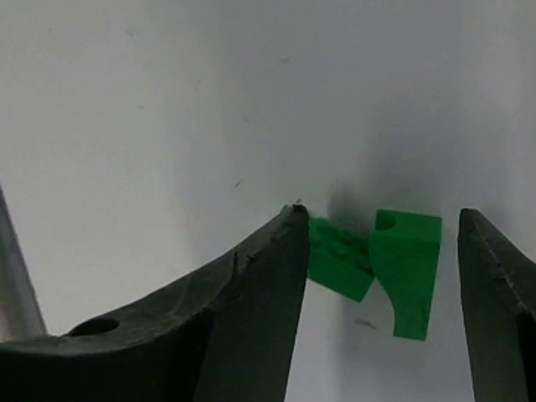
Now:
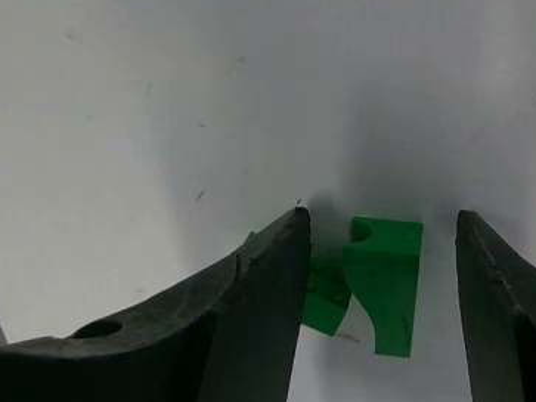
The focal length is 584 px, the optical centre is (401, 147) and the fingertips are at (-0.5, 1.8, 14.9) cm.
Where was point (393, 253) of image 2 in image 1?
[415, 240]
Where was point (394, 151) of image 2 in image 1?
[417, 149]
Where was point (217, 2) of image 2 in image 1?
[268, 8]
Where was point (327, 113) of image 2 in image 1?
[356, 112]
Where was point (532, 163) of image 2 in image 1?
out of view
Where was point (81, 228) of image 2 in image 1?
[125, 210]
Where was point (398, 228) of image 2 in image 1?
[419, 221]
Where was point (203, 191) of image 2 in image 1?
[240, 180]
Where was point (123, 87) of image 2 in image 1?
[175, 82]
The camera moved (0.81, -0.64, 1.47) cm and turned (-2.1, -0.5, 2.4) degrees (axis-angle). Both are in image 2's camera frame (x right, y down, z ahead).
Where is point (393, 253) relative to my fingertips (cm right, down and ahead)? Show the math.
In image 1: (415, 240)
Lens distortion: small
With the camera's turn undone = (415, 240) rotated by (2.1, 0.5, -2.4) degrees = (423, 217)
Parallax in y = 217 - 253 = -36 px
Pixels from centre = 217 - 147 = 70 px
Depth = (focal length · move down - pixels from centre · move ahead) / parallax = (584 · (-0.64) - 70 · 1.47) / (-36) = (-373.76 - 102.9) / (-36) = -476.66 / (-36) = 13.2 cm
Right of the camera = (x - centre x) · depth / focal length = (393 - 401) · 13.2 / 584 = -0.2 cm
Down from the camera = (y - centre y) · depth / focal length = (253 - 147) · 13.2 / 584 = 2.4 cm
Offset = (right, down, depth) - fingertips = (-0.2, 2.4, 13.2) - (-0.5, 1.8, 14.9) = (0.3, 0.6, -1.7) cm
If I closed now, would that point be between the fingertips? yes
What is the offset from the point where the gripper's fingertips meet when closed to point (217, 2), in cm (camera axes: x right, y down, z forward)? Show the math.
In image 1: (268, 8)
Lens distortion: small
With the camera's turn undone = (268, 8) rotated by (2.1, 0.5, -2.4) degrees = (266, -9)
Parallax in x = 266 - 217 = 49 px
Pixels from centre = 266 - 401 = -135 px
Depth = (focal length · move right - pixels from centre · move ahead) / parallax = (584 · 0.81 - (-135) · 1.47) / 49 = (473.04 - (-198.45)) / 49 = 671.49 / 49 = 13.7 cm
Right of the camera = (x - centre x) · depth / focal length = (217 - 401) · 13.7 / 584 = -4.3 cm
Down from the camera = (y - centre y) · depth / focal length = (2 - 147) · 13.7 / 584 = -3.4 cm
Offset = (right, down, depth) - fingertips = (-4.3, -3.4, 13.7) - (-0.5, 1.8, 14.9) = (-3.8, -5.2, -1.2) cm
If I closed now, would that point be between the fingertips? no
